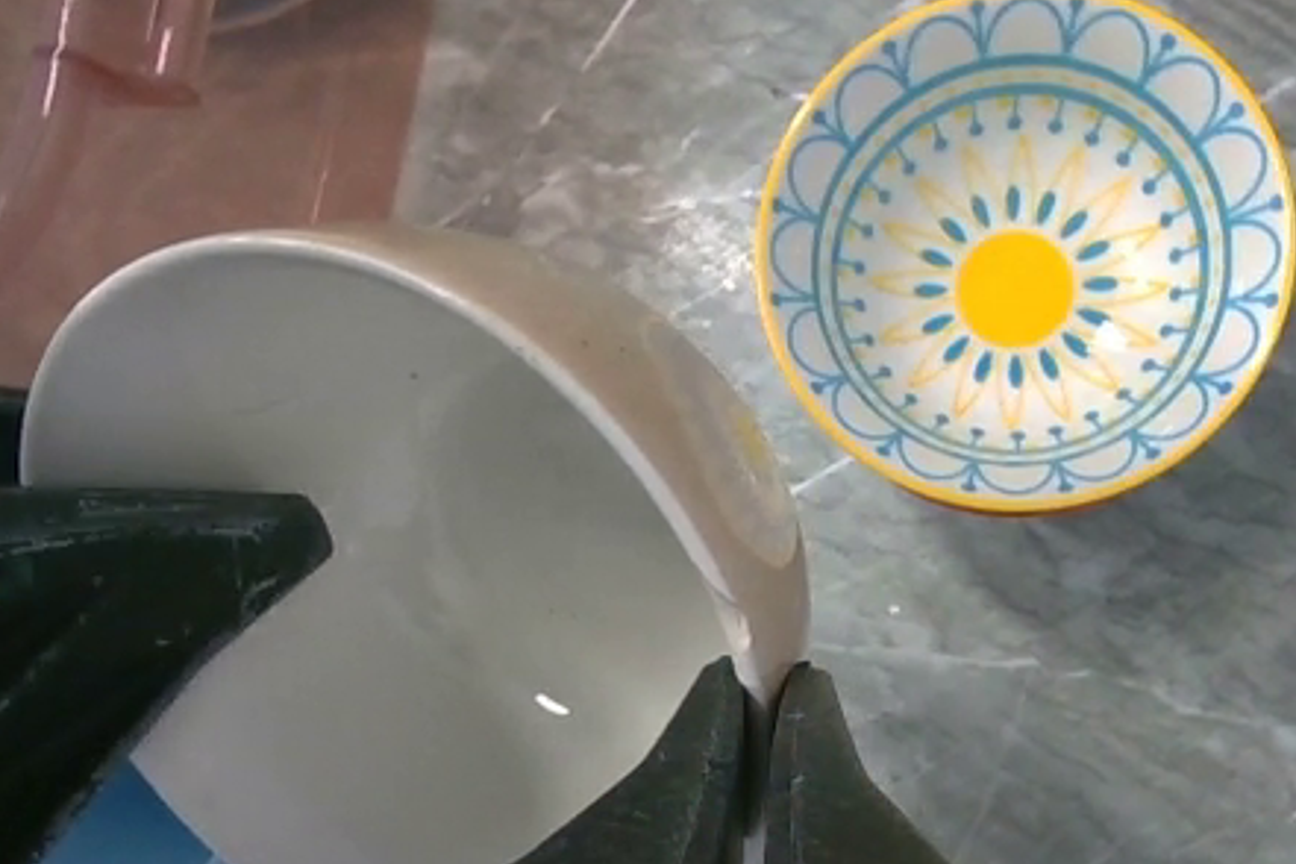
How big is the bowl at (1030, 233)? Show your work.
Actual span ≈ 12.2 cm
Opposite edges: (835, 438), (1217, 56)
Span in the image = √((1217 − 835)² + (438 − 56)²) = 540 px
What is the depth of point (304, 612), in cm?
19.4
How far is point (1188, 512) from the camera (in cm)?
33.6
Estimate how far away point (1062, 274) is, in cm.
30.8
